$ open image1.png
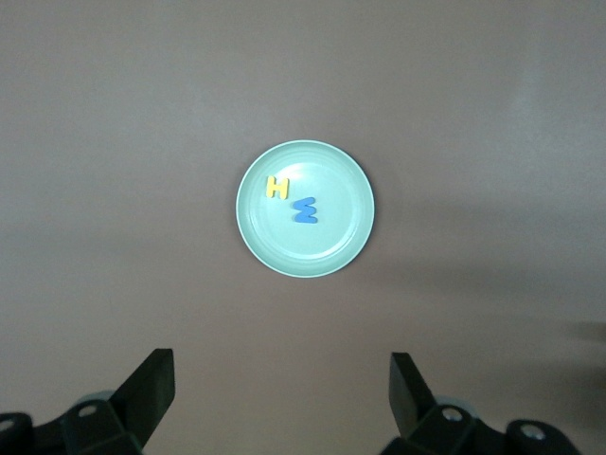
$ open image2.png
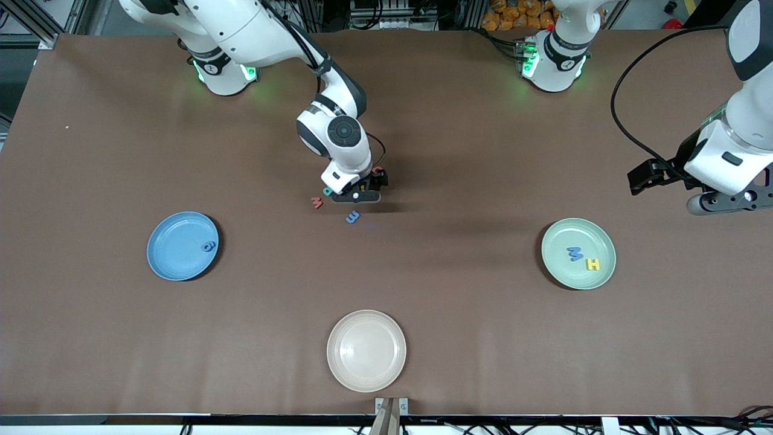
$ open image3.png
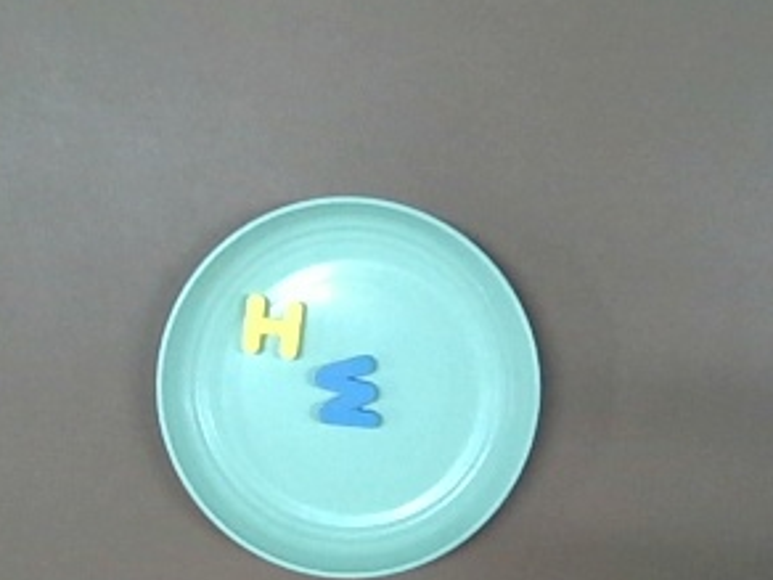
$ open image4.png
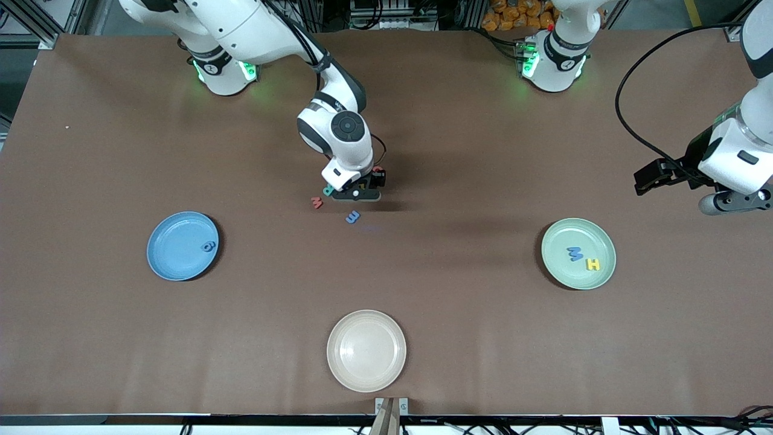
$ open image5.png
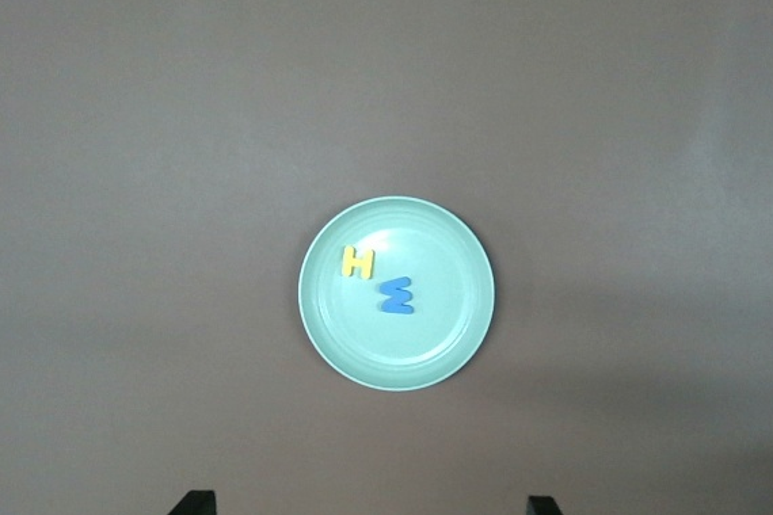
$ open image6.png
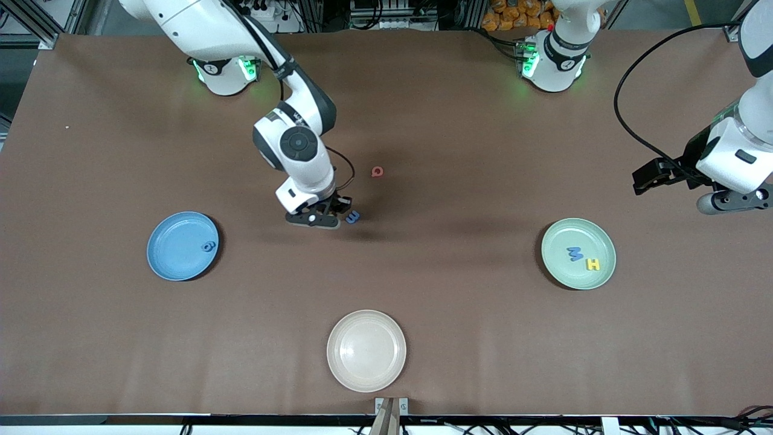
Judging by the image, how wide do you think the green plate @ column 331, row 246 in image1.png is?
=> 8 inches wide.
